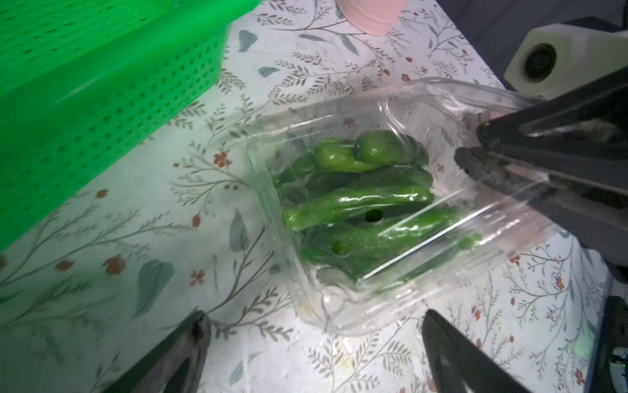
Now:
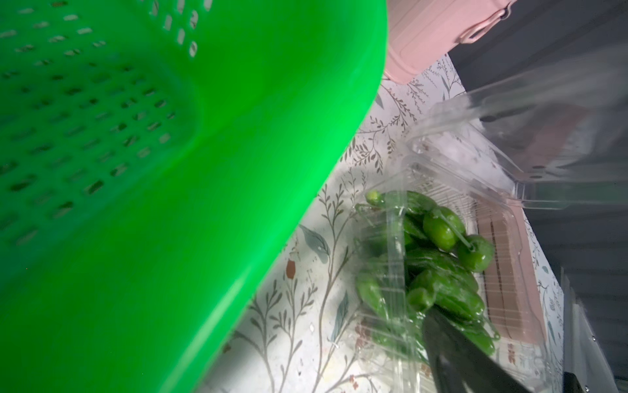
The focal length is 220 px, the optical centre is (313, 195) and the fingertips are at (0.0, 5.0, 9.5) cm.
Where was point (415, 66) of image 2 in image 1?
[384, 16]
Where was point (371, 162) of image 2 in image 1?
[345, 93]
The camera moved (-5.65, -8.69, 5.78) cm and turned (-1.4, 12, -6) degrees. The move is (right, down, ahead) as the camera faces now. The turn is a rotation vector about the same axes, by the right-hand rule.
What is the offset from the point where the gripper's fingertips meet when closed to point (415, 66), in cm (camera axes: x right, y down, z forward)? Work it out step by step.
In image 1: (384, 16)
Lens distortion: small
Corrected for the turn = (384, 16) rotated by (1.4, -12, 6) degrees = (354, 22)
Parallax in x = 354 - 415 = -61 px
Pixels from centre = 354 - 313 = 41 px
Depth = (focal length × move right - pixels from centre × move ahead) / parallax = (220 × (-5.65) - 41 × 5.78) / (-61) = (-1243 - 236.98) / (-61) = -1479.98 / (-61) = 24.3 cm
Right of the camera ≈ 11.3 cm
Down from the camera ≈ -13.4 cm
From the fingertips = (right, down, depth) - fingertips = (11.3, -13.4, 24.3) - (0.0, 5.0, 9.5) = (11.3, -18.4, 14.8) cm
Would the fingertips close on that exact spot? no
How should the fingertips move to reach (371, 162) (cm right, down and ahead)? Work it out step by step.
In image 1: (345, 93)
Lens distortion: small, but non-square pixels can throw off triangulation
Depth ≈ 19.7 cm
Right of the camera ≈ 5.2 cm
Down from the camera ≈ -2.8 cm
From the fingertips = (right, down, depth) - fingertips = (5.2, -2.8, 19.7) - (0.0, 5.0, 9.5) = (5.2, -7.8, 10.2) cm
Would the fingertips close on that exact spot? no
